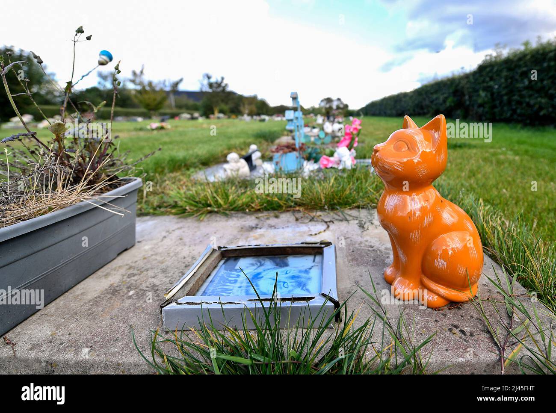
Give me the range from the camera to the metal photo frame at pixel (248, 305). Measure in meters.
0.395 m
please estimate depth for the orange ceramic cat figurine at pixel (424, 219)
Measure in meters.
0.390 m
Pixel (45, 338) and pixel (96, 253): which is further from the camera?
pixel (96, 253)
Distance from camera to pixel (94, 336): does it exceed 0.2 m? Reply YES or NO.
YES
